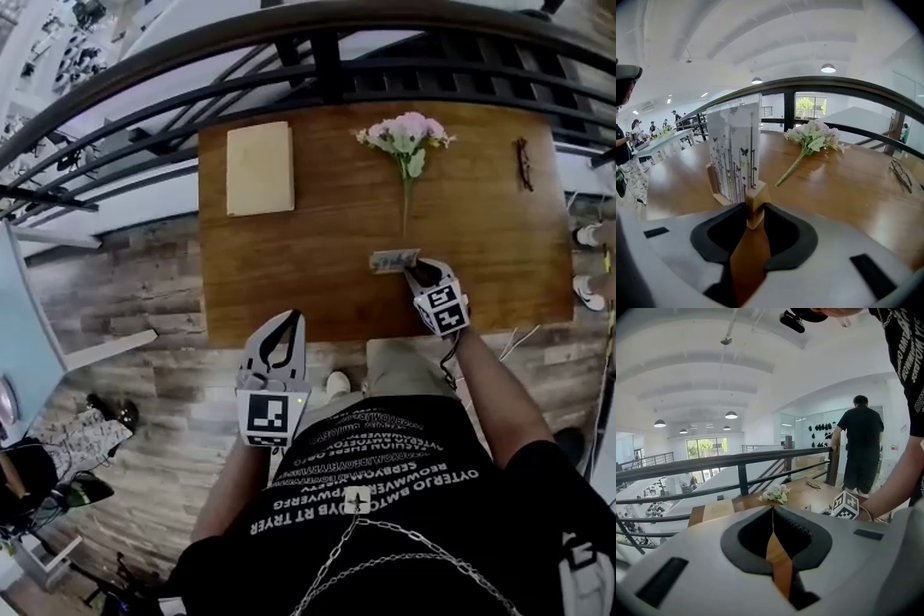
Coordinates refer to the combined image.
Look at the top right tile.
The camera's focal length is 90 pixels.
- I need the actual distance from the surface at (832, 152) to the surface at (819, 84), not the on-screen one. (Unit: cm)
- 32 cm
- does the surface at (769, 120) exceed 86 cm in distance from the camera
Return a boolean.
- false
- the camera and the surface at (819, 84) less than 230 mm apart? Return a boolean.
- false
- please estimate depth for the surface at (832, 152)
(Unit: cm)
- 27 cm
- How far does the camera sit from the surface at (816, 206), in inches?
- 5 in
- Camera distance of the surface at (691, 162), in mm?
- 245 mm
